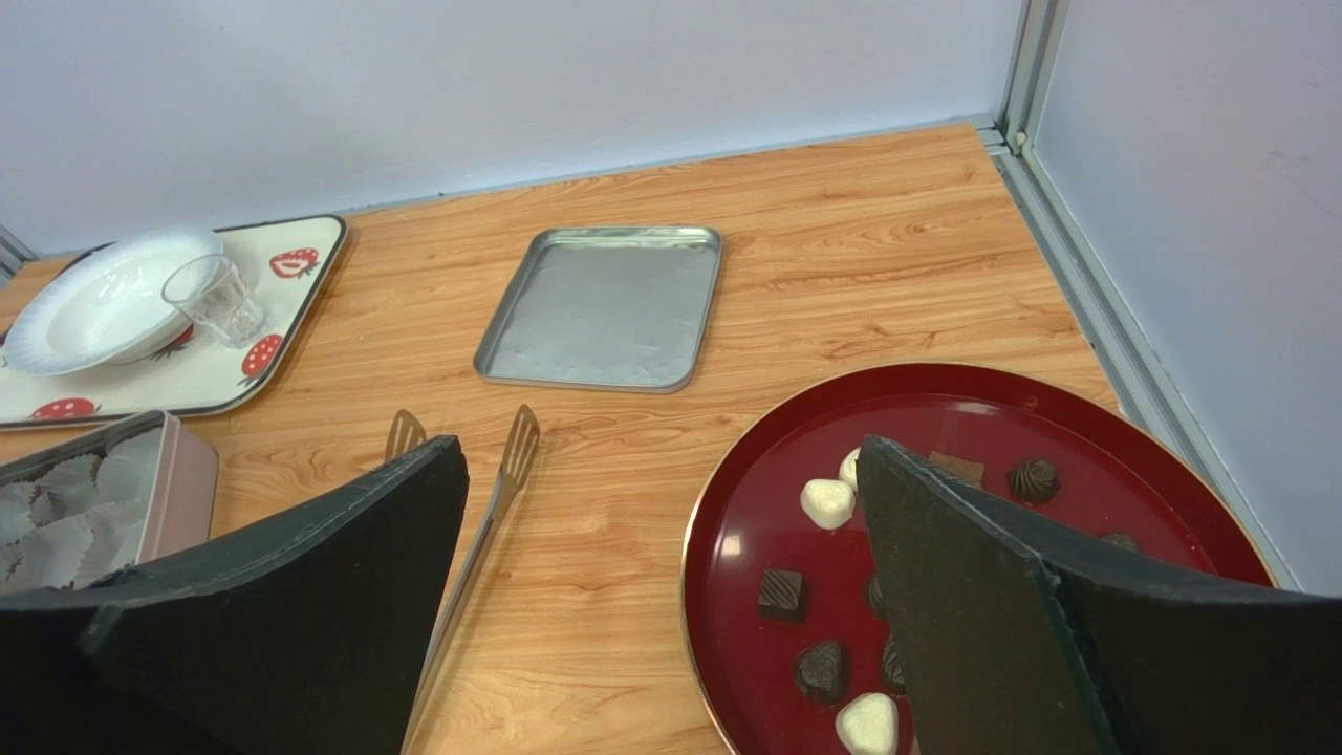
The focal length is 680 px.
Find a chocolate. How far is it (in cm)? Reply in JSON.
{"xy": [822, 662], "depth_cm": 35.6}
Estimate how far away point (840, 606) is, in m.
0.389
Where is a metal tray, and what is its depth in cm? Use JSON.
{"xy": [599, 323], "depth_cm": 57.6}
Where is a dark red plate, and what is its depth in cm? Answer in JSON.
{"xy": [986, 415], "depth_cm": 45.1}
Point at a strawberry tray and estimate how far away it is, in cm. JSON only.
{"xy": [197, 375], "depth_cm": 61.9}
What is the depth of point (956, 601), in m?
0.098
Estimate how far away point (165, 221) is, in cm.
80.7
